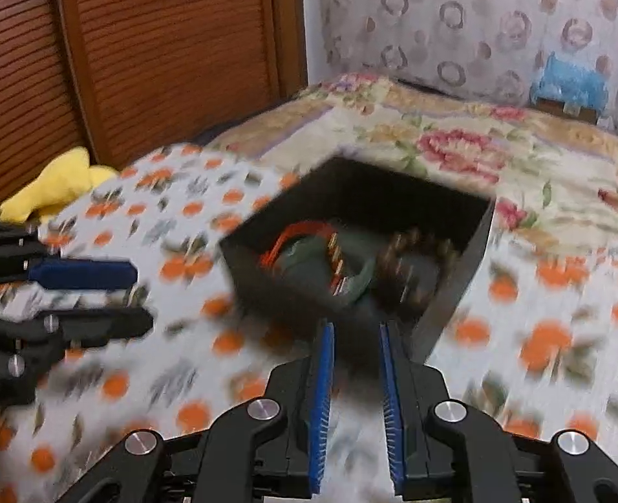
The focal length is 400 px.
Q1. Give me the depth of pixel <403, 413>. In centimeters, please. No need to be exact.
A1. 8 centimeters

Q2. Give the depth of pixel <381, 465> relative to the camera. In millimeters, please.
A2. 175 millimeters

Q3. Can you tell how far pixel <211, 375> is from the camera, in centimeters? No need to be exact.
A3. 23 centimeters

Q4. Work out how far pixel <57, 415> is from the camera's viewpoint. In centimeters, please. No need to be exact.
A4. 21 centimeters

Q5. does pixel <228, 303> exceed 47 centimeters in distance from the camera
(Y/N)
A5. N

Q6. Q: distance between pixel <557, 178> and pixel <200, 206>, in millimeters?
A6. 889 millimeters

